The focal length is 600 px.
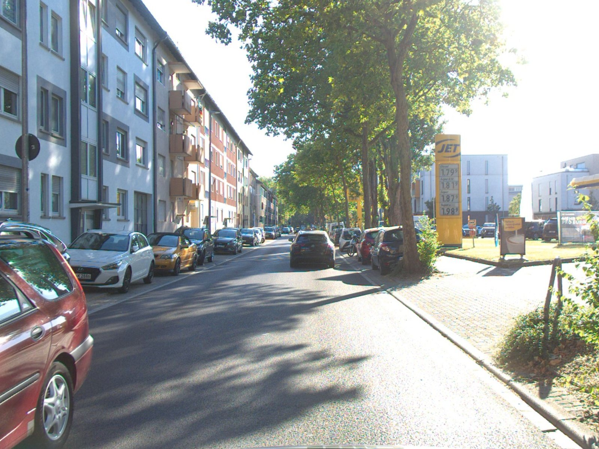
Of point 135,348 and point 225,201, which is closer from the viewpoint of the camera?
point 135,348

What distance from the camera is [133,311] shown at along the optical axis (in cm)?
1152

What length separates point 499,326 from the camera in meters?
8.94

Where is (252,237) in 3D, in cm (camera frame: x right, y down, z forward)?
(-413, 105, 5305)

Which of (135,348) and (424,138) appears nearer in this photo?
(135,348)

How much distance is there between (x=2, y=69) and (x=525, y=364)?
1753cm

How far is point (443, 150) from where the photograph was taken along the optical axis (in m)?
32.6

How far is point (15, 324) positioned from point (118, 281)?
36.8ft

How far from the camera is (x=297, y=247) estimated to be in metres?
23.1

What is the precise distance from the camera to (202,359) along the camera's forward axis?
7.13 m

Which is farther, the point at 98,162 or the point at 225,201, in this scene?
the point at 225,201

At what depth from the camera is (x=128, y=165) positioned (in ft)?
101

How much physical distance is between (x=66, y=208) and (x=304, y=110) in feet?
40.3

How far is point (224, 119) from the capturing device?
6365 centimetres

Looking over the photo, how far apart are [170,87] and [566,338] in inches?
1453

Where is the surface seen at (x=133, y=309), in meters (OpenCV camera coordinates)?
(-3.22, 1.58, 11.90)

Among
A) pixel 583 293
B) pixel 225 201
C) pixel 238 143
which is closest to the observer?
pixel 583 293

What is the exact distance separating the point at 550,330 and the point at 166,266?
15.4 meters

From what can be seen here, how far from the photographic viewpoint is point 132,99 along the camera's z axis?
31.6 m

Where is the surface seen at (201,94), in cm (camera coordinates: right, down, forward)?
(-843, -1066, 5245)

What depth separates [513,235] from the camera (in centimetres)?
2119

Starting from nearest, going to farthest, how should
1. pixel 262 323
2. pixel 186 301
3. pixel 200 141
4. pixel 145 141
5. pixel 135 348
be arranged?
pixel 135 348 → pixel 262 323 → pixel 186 301 → pixel 145 141 → pixel 200 141

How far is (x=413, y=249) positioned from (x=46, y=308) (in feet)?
48.7
